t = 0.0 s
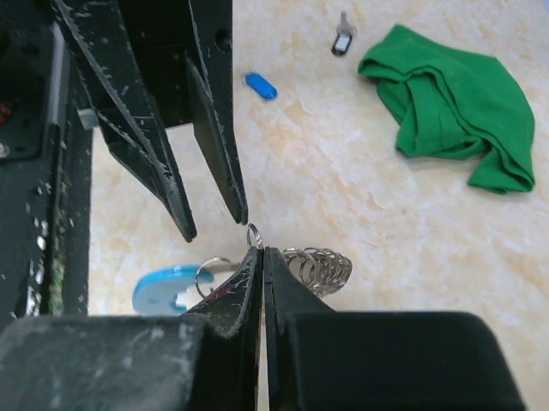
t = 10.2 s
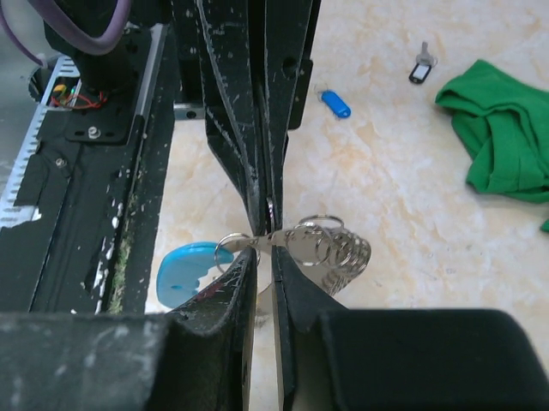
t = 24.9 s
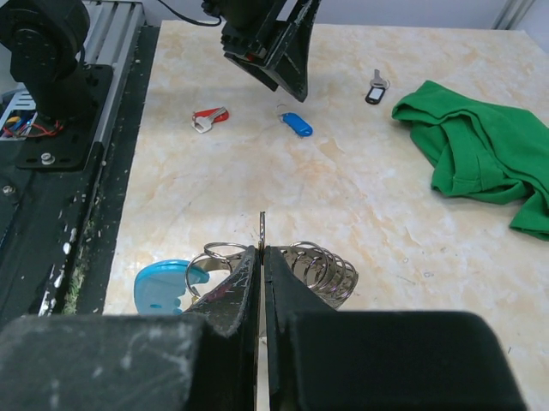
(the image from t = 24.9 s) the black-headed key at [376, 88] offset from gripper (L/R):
right by 16.0 centimetres
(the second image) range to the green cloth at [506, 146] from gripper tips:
35.0 centimetres
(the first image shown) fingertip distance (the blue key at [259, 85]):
33.1 centimetres
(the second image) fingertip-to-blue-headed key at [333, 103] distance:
33.7 centimetres
